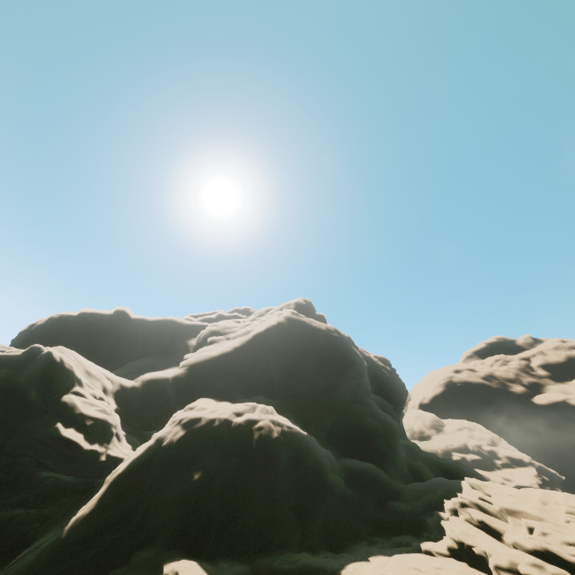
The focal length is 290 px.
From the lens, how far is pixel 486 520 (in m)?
12.1

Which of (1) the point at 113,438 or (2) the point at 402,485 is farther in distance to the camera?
(2) the point at 402,485

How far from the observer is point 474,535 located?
1161 centimetres

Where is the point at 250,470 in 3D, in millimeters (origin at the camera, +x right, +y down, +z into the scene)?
(-1847, 9057, 14242)

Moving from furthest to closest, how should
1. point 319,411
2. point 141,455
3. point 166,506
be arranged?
point 319,411
point 141,455
point 166,506

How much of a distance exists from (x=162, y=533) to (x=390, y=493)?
16818 millimetres

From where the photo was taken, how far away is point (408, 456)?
31172mm

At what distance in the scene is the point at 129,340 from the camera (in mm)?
41031

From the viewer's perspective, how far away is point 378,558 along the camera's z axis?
39.9 ft

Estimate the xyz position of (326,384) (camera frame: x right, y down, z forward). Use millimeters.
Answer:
(4297, 10718, 31609)

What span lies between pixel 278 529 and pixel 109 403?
14327 millimetres

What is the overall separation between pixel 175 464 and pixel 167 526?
103 inches

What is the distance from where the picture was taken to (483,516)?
12.5m

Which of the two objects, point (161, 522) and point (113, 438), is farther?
point (113, 438)

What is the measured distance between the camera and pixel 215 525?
12.8 metres

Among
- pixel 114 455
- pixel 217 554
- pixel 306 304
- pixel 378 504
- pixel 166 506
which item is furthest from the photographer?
pixel 306 304

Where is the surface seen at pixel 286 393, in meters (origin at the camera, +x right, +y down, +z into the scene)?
(-0.14, 11.05, 29.84)

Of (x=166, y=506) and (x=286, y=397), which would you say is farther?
(x=286, y=397)

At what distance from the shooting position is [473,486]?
1508cm

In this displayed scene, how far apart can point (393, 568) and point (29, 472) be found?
17.9 m

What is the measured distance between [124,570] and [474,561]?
1366 centimetres

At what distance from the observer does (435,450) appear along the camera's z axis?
230 ft

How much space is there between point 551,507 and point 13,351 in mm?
30604
